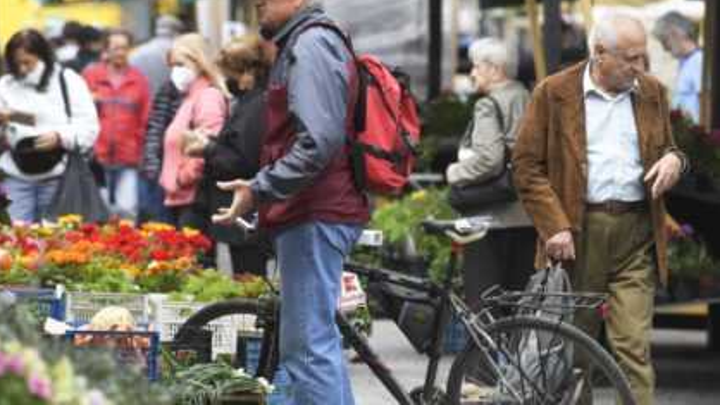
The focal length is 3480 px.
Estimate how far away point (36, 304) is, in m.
14.605
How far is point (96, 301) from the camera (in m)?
15.045
